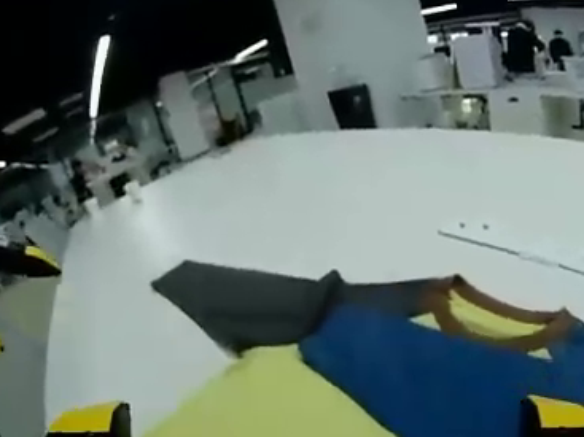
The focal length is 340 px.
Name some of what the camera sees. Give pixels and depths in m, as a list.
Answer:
- thin white strip [543, 256]: 0.309 m

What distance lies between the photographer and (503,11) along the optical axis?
418.7cm

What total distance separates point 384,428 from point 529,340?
0.14 meters

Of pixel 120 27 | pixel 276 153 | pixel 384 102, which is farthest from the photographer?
pixel 120 27

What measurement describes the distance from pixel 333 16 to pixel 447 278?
3066 mm

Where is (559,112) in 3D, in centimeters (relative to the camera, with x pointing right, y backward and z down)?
(204.7, -193.8, -92.7)

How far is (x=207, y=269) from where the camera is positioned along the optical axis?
20.99 inches

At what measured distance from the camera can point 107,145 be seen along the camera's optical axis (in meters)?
4.66

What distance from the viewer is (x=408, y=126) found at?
114.21 inches

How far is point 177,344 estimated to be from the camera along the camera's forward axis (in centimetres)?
37.1

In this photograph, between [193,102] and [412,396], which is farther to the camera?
[193,102]

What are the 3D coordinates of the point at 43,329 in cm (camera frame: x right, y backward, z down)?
(-50.9, -51.7, 20.1)

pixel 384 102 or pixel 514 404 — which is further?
pixel 384 102

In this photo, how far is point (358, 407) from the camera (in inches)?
8.79

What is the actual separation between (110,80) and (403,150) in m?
5.16

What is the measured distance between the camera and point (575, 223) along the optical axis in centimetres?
34.3

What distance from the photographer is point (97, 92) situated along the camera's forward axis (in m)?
4.38

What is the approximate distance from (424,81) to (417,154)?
74.76 inches
